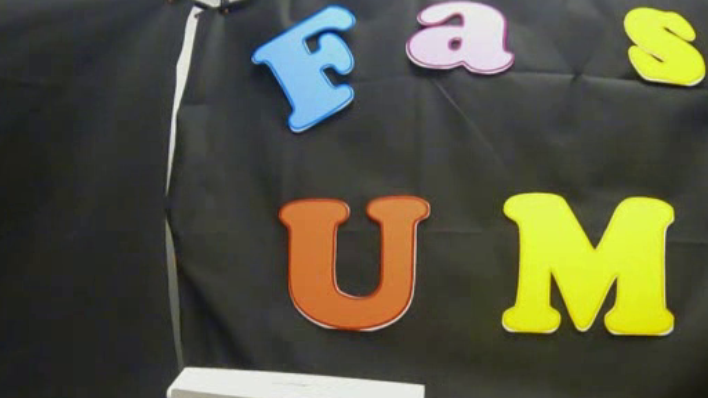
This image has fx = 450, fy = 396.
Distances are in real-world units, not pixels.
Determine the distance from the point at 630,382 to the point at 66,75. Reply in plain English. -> I'd say 136.6 centimeters.
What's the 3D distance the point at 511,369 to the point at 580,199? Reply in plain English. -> Around 39.9 centimeters.
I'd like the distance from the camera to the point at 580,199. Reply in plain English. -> Estimated at 77.8 centimeters.
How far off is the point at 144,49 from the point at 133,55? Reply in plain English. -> Around 4.4 centimeters, point to point.
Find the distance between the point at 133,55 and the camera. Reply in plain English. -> About 95.7 centimeters from the camera.
